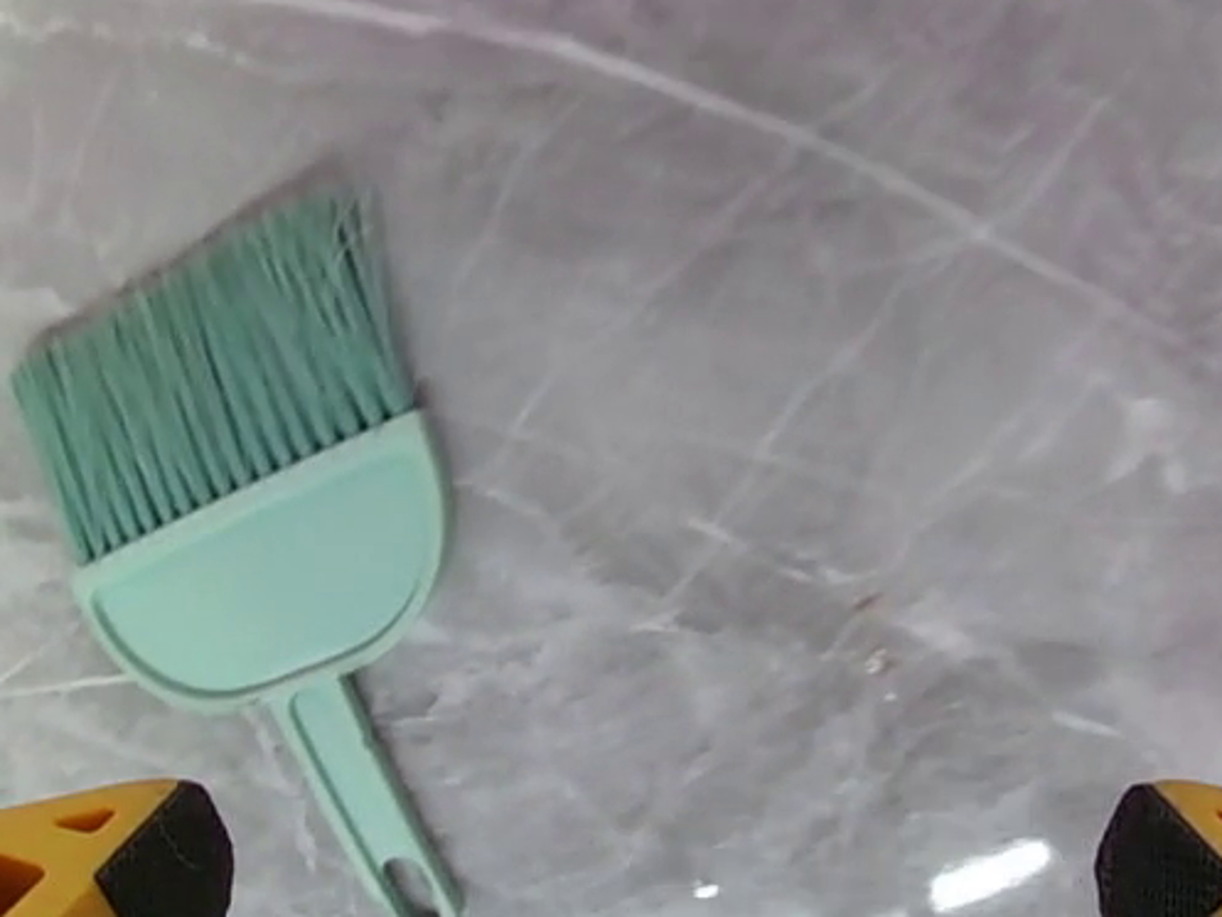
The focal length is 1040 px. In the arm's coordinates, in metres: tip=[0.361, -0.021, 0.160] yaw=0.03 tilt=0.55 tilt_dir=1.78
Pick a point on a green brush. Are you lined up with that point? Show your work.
Green brush: pixel (229, 438)
Where the gripper would land: (737, 586)
Gap right in the picture ≈ -0.131 m
Gap up in the picture ≈ 0.034 m
Picture right, in the arm's axes = (cos(yaw), sin(yaw)) = (cos(0.03), sin(0.03)) = (1.000, 0.030)
Picture up, in the arm's axes = (-sin(yaw), cos(yaw)) = (-0.030, 1.000)
Move = gap right * picture right + gap up * picture up = -0.131 * (1.000, 0.030) + 0.034 * (-0.030, 1.000) = (-0.132, 0.030) m
Target = tip + move = (0.361, -0.021) + (-0.132, 0.030) = (0.229, 0.009) m
Length of the move = sqrt((-0.132)^2 + 0.030^2) = 0.135 m
Lined up (within 0.02 m)? 0.135 >= 0.02, so no
